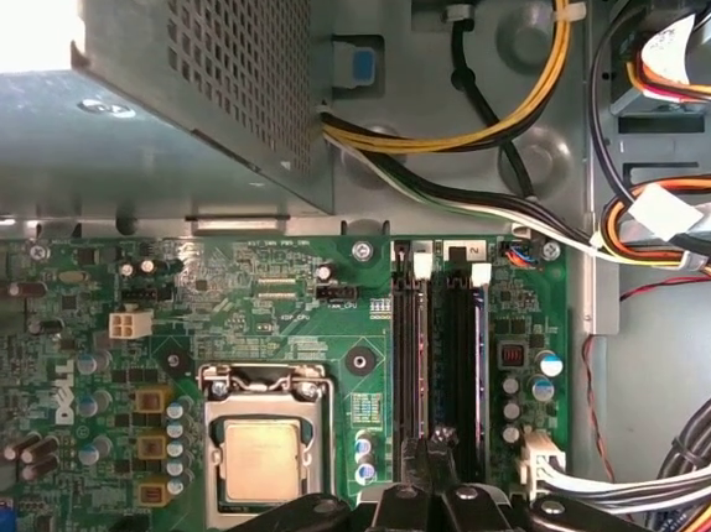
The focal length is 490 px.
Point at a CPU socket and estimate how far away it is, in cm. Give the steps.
Position in the image: (268, 413)
Endpoints: (204, 447), (332, 441)
Apparent size = √((332 − 204)² + (447 − 441)²) = 128 px
True size ≈ 4.9 cm
Depth = focal length × true size / apparent size = 490 × 4.9 / 128 = 18.8 cm
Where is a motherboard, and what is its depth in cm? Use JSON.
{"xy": [200, 382], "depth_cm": 19.0}
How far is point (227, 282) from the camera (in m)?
0.195
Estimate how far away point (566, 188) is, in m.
0.198
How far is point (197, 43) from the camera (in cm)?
8.0
